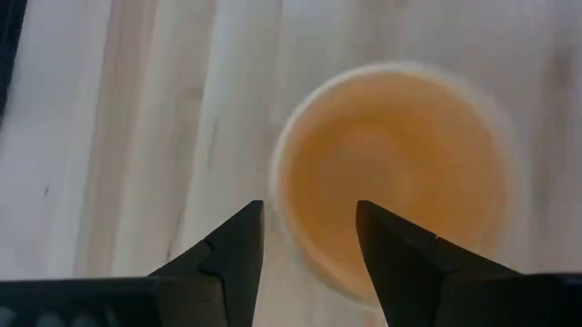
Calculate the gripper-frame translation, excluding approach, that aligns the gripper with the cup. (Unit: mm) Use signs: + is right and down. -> [44, -13]
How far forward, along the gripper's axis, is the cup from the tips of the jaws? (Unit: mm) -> 53
